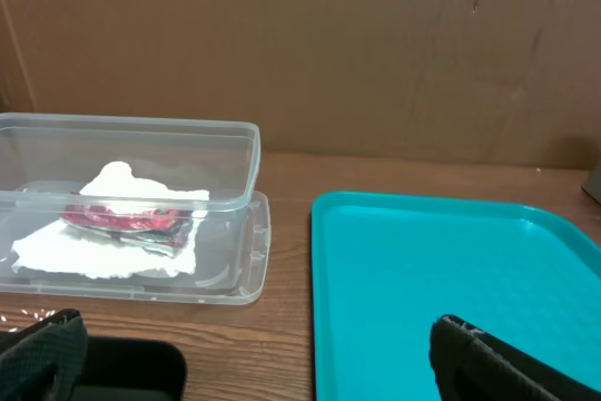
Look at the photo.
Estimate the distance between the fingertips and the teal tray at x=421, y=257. 33.4 cm
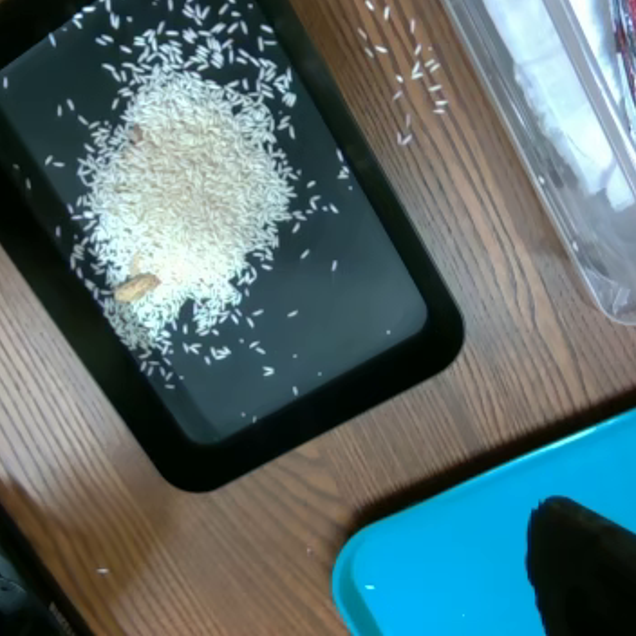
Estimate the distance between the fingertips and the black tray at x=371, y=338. 26.2 cm
